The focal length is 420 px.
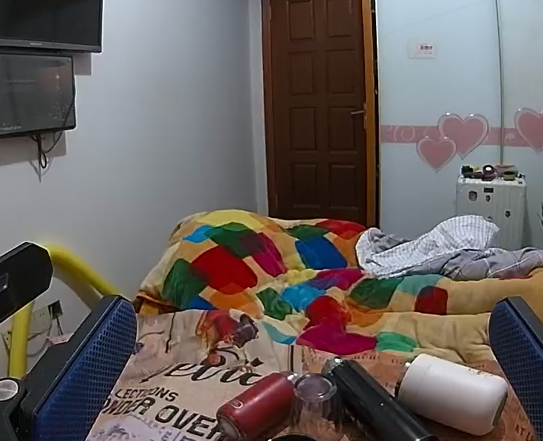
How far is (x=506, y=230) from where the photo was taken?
71.08 inches

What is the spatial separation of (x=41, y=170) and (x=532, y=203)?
2.383 metres

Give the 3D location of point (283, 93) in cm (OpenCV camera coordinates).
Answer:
(8.4, -94.7, 304.7)

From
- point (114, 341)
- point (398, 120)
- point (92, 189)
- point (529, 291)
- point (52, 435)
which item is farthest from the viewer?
point (398, 120)

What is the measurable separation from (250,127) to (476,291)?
2.500 metres

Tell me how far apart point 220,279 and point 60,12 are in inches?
46.25

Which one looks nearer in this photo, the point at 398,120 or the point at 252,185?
the point at 398,120

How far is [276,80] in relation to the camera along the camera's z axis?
119.71 inches

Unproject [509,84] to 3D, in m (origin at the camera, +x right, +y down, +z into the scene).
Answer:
(1.268, -0.712, 1.906)

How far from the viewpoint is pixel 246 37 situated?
296.0cm

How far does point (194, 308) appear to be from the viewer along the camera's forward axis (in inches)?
38.70

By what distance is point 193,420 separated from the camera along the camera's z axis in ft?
1.829

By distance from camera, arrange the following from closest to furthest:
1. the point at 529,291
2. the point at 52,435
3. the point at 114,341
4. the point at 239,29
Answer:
the point at 52,435 < the point at 114,341 < the point at 529,291 < the point at 239,29

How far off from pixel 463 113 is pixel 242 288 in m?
1.675

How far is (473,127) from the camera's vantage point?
205.6cm

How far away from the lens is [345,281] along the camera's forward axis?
1113mm

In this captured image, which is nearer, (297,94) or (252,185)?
(297,94)

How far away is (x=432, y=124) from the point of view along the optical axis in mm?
2150

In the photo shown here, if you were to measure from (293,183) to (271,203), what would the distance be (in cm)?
25.7

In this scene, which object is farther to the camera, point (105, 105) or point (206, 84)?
point (206, 84)

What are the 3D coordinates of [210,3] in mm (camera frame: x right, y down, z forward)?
(-416, -1384, 2451)

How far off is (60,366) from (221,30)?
284.0cm

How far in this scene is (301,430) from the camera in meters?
0.490
